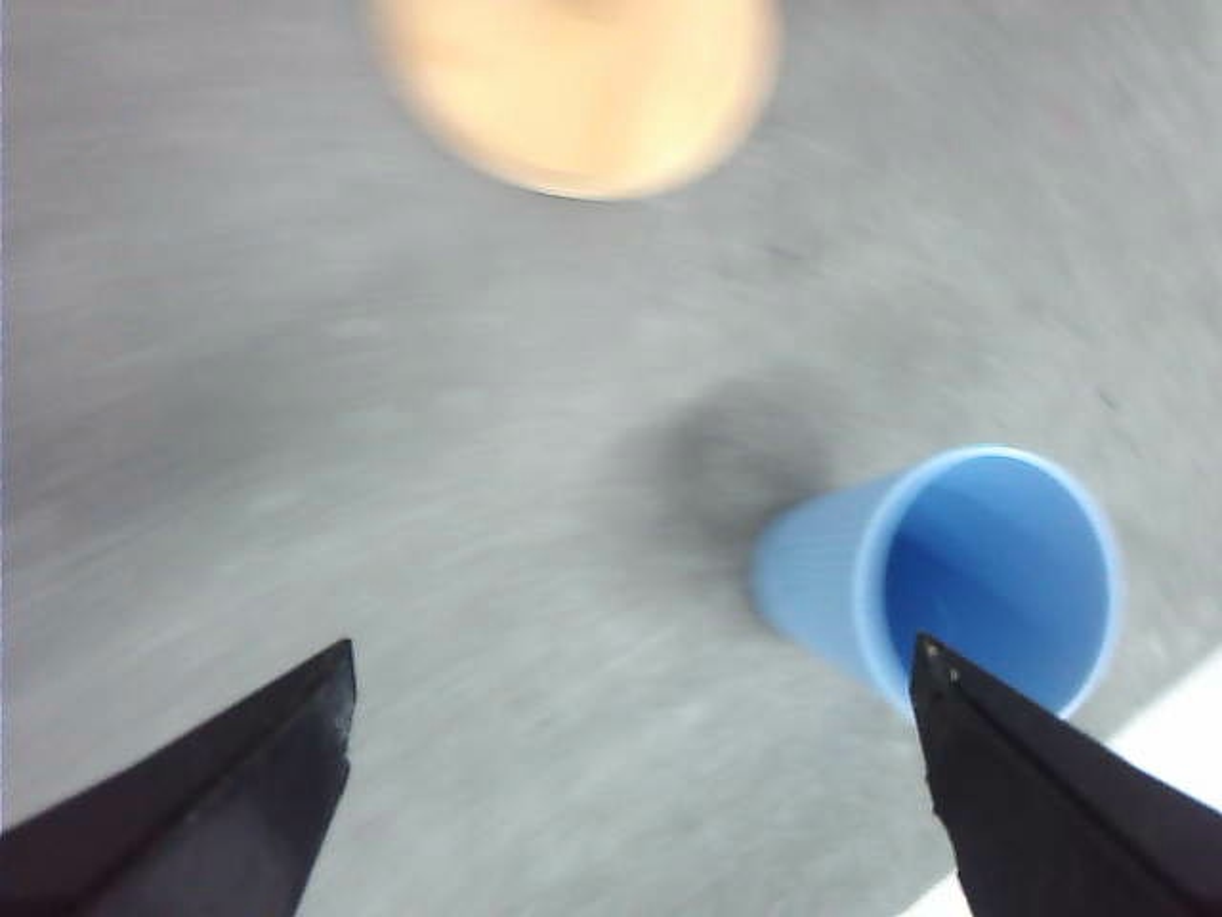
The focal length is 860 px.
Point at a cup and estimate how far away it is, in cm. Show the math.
Location: (978, 549)
Edge pixels: (751, 584), (1119, 579)
Apparent size = √((1119 − 751)² + (584 − 579)²) = 368 px
Real size ≈ 12.9 cm
Depth = focal length × real size / apparent size = 860 × 12.9 / 368 = 30.1 cm
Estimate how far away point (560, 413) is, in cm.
33.4
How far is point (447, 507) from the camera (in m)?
0.32
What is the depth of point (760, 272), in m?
0.36
